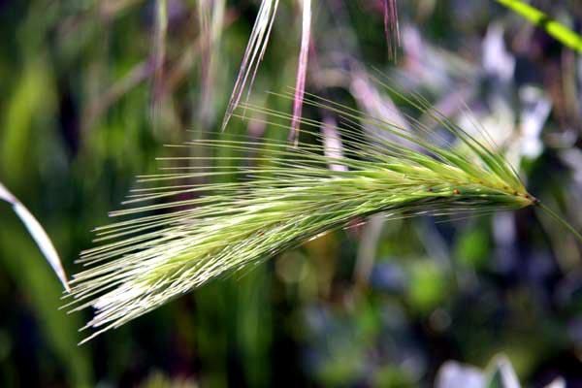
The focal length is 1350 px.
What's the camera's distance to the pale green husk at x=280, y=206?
0.273 meters

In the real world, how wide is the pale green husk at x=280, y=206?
0.029 meters

